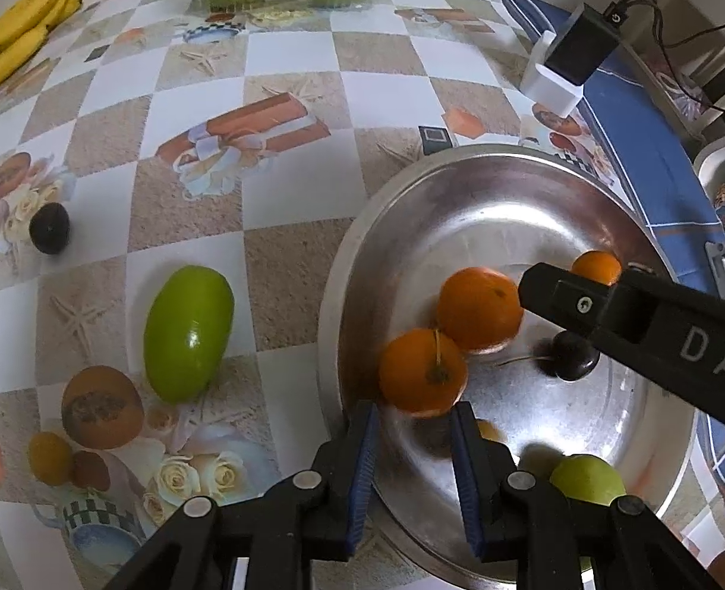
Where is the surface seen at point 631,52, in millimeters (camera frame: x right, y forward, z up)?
(416, 373, 410)

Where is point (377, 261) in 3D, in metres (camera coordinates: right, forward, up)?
(0.006, 0.160, 0.015)

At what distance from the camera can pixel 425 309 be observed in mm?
174

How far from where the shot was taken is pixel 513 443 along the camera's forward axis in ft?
0.53

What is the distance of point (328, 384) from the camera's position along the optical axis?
0.13 metres

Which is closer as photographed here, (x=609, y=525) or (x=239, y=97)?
(x=609, y=525)

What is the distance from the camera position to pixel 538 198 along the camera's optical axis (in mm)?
197

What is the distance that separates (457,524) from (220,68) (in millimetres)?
309

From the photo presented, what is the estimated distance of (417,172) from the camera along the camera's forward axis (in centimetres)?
16.3

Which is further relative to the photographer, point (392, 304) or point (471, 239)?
point (471, 239)

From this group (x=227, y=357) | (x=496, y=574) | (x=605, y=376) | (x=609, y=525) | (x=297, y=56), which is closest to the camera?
(x=609, y=525)

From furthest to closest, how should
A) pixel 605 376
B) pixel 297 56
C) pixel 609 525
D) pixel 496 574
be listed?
1. pixel 297 56
2. pixel 605 376
3. pixel 496 574
4. pixel 609 525

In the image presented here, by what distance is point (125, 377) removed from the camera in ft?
0.47

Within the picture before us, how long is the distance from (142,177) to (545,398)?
0.26 meters

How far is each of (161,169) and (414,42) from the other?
0.22m

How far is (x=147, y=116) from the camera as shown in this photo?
0.618ft

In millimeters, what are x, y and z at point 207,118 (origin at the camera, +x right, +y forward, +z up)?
(-98, 193, 109)

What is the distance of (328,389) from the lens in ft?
0.42

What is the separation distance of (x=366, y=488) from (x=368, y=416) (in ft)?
0.08

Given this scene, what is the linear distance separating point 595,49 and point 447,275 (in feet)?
0.74

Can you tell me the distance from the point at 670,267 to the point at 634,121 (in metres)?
0.23

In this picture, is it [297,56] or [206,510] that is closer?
[206,510]

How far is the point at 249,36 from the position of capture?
0.23 metres
